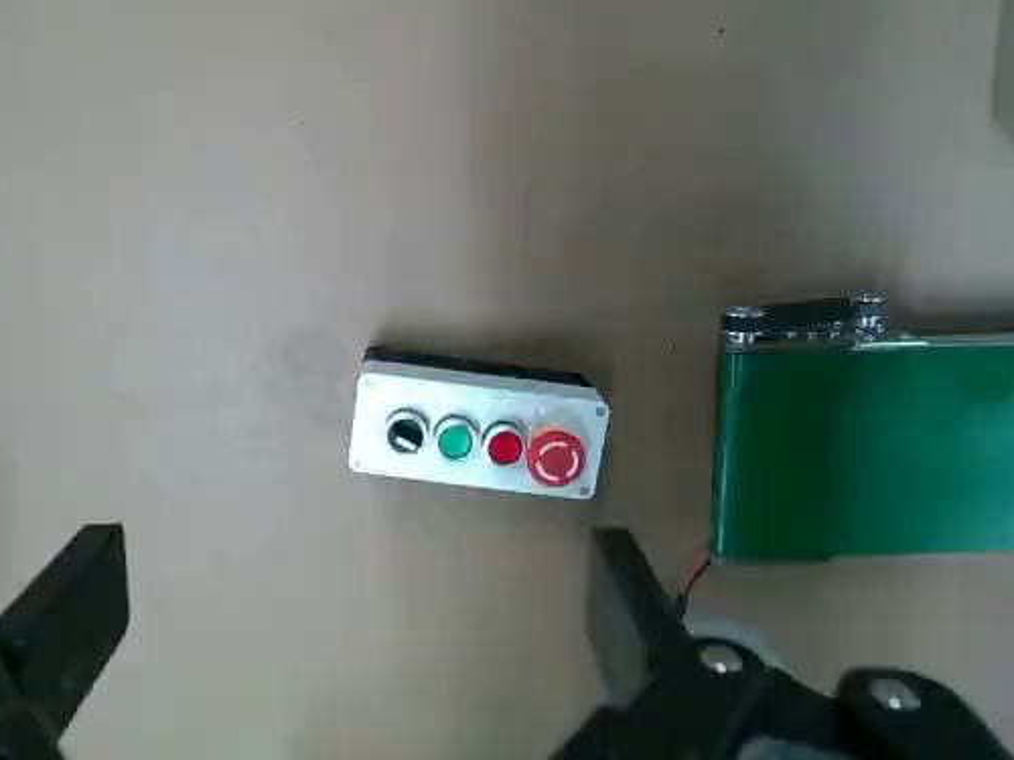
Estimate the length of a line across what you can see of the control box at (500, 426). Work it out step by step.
Actual span ~ 17.2 cm
Endpoints: (352, 407), (606, 440)
Apparent span = sqrt((606 - 352)**2 + (440 - 407)**2) = 256 px
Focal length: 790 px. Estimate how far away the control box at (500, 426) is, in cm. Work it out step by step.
Distance from the camera = focal length * actual span / apparent span = 790 * 17.2 / 256 = 53.1 cm
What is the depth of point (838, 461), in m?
0.54
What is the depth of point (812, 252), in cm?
57.7
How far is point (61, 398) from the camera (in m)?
0.59
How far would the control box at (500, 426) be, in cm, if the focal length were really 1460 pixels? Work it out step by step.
Distance from the camera = focal length * actual span / apparent span = 1460 * 17.2 / 256 = 98.1 cm
